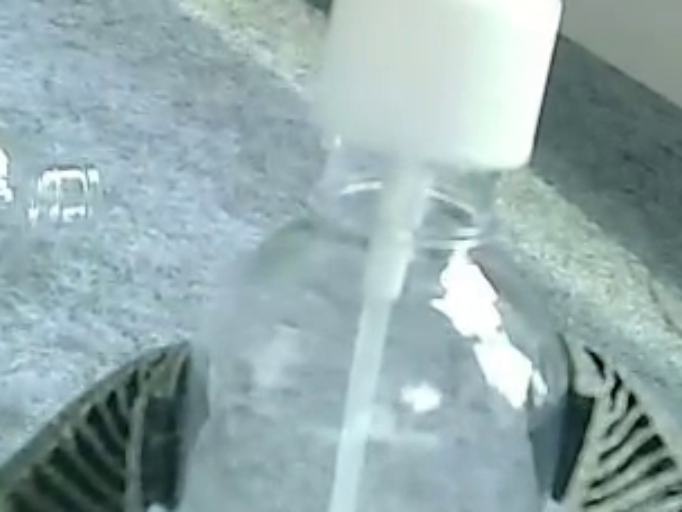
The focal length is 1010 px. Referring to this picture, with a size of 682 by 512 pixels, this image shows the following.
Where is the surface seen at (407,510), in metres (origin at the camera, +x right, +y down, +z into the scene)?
(0.006, 0.024, 0.099)

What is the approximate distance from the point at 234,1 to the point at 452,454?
1.094ft

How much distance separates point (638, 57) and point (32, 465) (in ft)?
1.364

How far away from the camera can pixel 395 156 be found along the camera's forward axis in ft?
0.312

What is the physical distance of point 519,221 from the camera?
1.169 feet

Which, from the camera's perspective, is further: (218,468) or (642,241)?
(642,241)

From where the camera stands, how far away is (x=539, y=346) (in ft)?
0.344

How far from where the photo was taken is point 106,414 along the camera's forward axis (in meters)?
0.106

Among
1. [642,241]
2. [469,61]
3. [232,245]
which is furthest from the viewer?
[642,241]

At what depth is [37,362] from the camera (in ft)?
0.830

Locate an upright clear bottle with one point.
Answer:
(355, 443)

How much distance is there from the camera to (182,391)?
0.110m

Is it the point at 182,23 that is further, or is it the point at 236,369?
the point at 182,23

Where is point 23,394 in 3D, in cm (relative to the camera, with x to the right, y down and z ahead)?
(-7.5, 3.3, 24.6)

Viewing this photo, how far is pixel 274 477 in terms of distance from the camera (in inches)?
3.98

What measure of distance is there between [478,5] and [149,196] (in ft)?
0.751

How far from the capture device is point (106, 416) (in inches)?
4.15
